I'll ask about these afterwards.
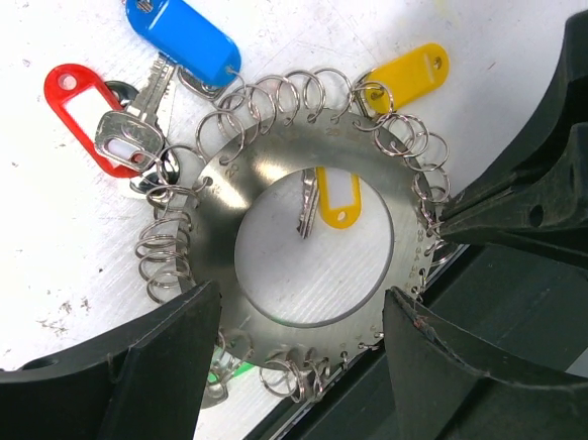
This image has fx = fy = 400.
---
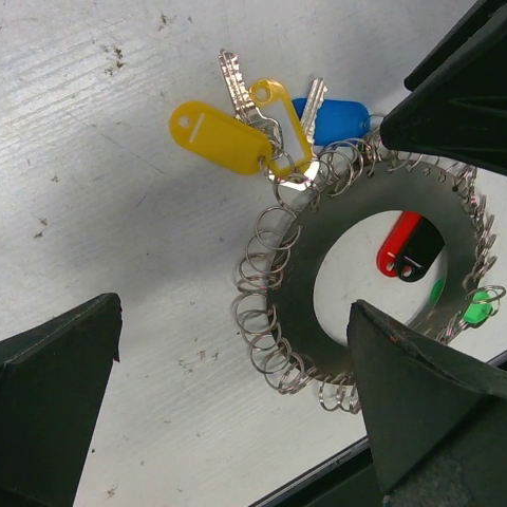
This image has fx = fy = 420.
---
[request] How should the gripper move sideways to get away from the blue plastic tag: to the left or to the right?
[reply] left
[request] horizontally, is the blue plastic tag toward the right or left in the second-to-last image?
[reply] left
